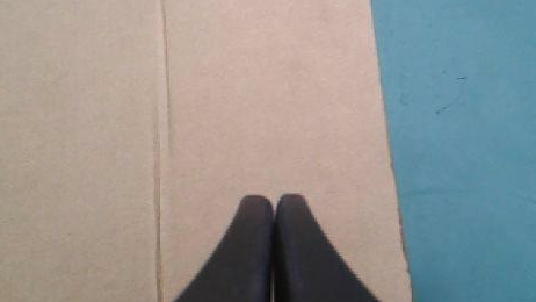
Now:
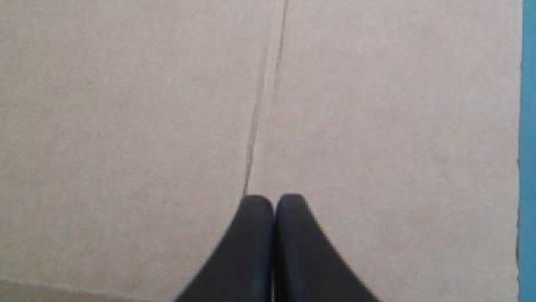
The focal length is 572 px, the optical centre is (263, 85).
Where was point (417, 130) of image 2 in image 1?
[300, 155]
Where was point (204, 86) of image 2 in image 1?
[105, 154]
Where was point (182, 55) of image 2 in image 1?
[79, 129]
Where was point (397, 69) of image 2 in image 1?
[274, 103]
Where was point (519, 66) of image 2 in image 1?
[378, 80]
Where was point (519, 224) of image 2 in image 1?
[399, 220]
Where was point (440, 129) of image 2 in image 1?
[320, 150]
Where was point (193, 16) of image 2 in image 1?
[83, 91]
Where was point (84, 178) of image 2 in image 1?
[7, 264]
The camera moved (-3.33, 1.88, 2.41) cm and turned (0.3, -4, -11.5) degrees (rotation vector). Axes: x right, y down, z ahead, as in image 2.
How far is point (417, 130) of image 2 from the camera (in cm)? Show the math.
Same point in image 1: (300, 155)
Lens distortion: small
With the camera's turn undone = (300, 155) rotated by (-0.3, 4, 11.5) degrees = (325, 168)
Disparity in x = 325 - 417 = -92 px
Pixels from centre = 325 - 263 = 62 px
Depth = (focal length * move right - pixels from centre * move ahead) / disparity = (572 * (-3.33) - 62 * 2.41) / (-92) = (-1904.76 - 149.42) / (-92) = -2054.18 / (-92) = 22.3 cm
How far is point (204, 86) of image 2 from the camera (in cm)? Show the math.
Same point in image 1: (105, 154)
Lens distortion: small
With the camera's turn undone = (105, 154) rotated by (-0.3, 4, 11.5) degrees = (136, 127)
Disparity in x = 136 - 204 = -68 px
Pixels from centre = 136 - 263 = -127 px
Depth = (focal length * move right - pixels from centre * move ahead) / disparity = (572 * (-3.33) - (-127) * 2.41) / (-68) = (-1904.76 - (-306.07)) / (-68) = -1598.69 / (-68) = 23.5 cm
